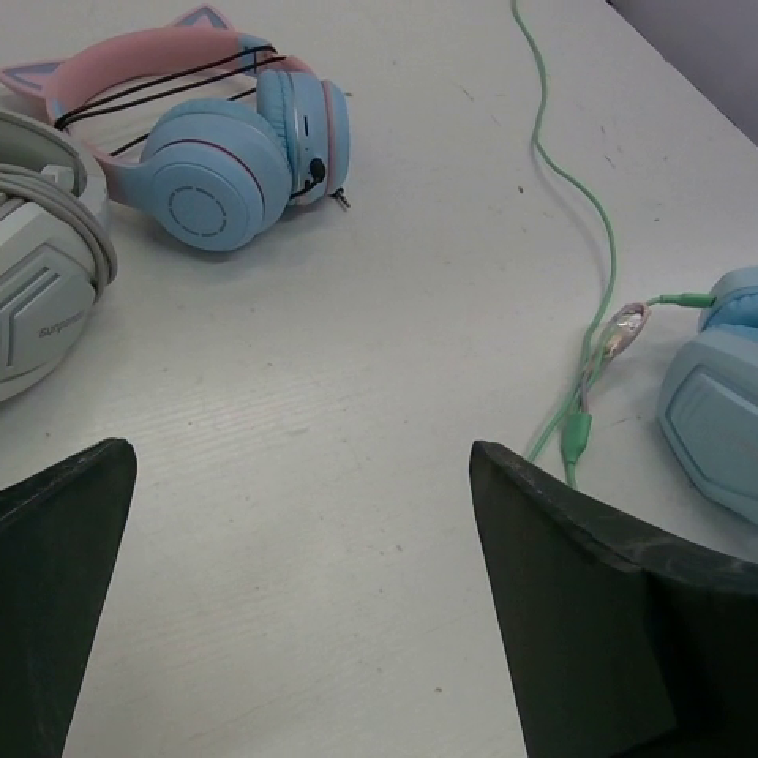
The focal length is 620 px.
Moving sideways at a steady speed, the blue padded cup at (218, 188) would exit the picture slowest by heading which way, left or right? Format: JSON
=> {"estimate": "right"}
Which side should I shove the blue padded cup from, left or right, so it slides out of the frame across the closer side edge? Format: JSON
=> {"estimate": "right"}
